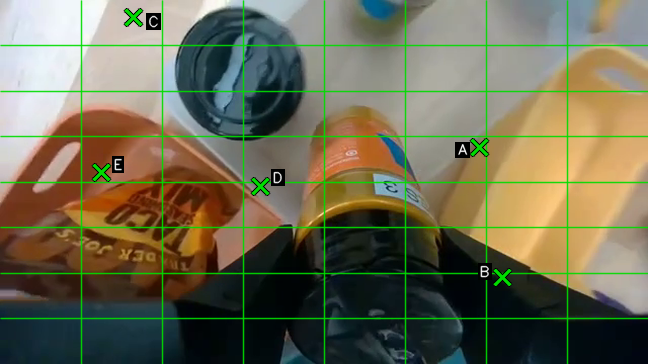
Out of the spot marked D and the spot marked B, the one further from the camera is the spot marked D.
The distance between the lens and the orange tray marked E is 19.1 centimeters.
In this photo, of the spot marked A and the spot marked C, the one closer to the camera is the spot marked C.
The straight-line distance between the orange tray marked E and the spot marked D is 9.2 centimeters.
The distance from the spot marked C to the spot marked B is 23.6 centimeters.
